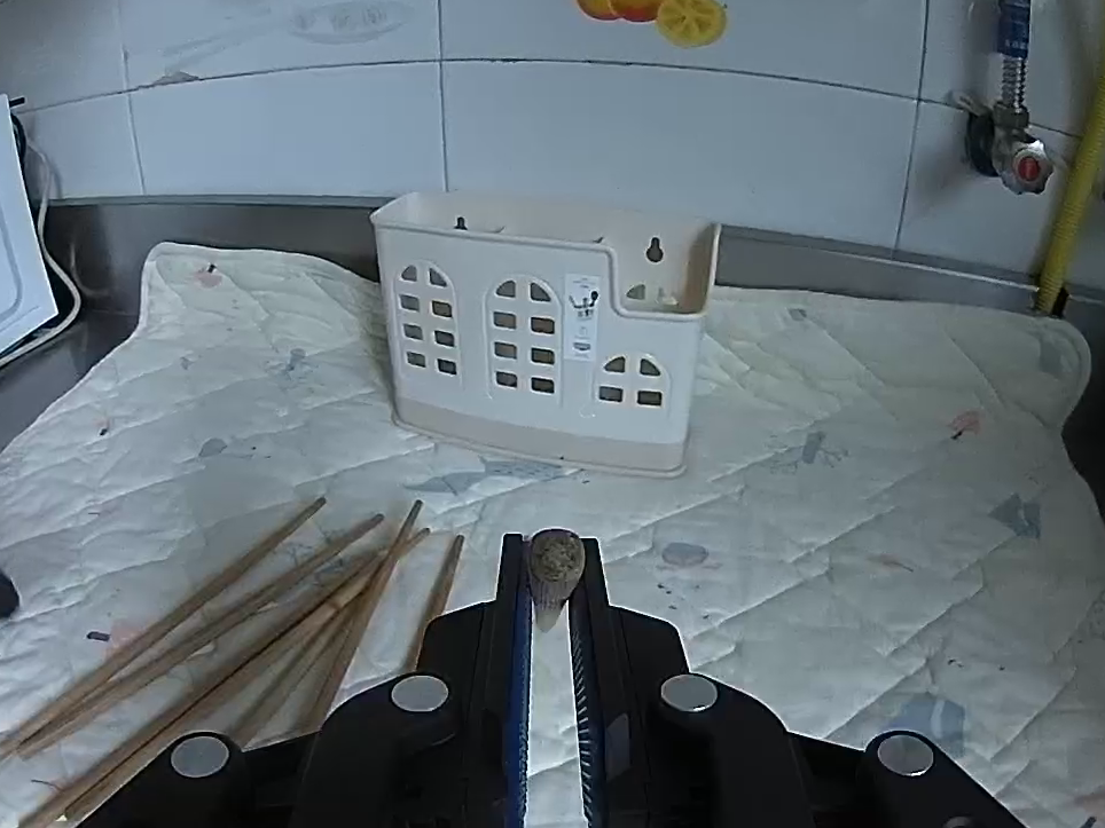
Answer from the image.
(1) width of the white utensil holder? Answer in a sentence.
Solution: My estimate is 7.3 inches.
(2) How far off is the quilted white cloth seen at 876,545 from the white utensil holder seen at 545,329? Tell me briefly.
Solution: Estimated: 8.8 inches.
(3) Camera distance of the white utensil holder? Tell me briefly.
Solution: Approximately 15.3 inches.
